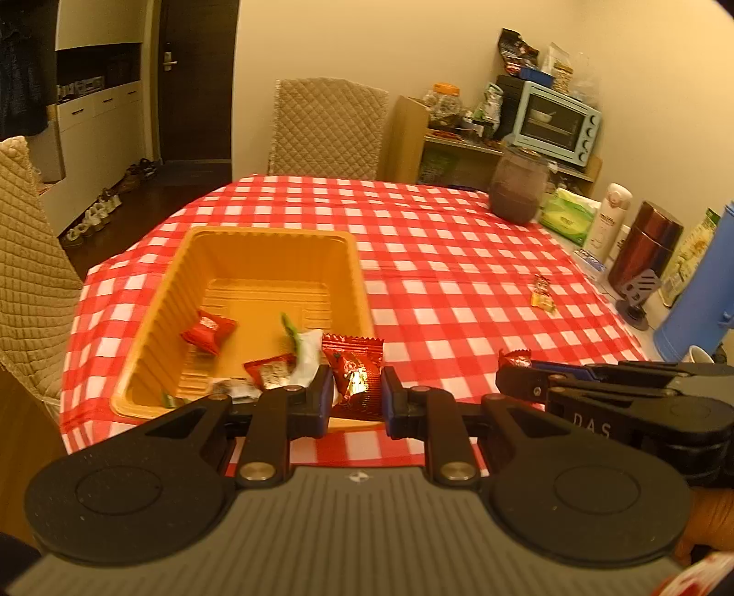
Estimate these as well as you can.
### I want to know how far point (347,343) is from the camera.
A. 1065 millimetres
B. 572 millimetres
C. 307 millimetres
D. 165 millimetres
D

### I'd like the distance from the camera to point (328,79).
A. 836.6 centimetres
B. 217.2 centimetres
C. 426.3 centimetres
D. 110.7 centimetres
D

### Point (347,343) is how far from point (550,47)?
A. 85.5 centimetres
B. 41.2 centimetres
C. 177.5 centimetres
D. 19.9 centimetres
C

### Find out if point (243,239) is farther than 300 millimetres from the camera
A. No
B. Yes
B

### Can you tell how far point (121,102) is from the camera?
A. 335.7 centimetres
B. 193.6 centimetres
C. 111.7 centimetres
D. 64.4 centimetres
B

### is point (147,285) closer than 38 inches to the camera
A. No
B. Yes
B

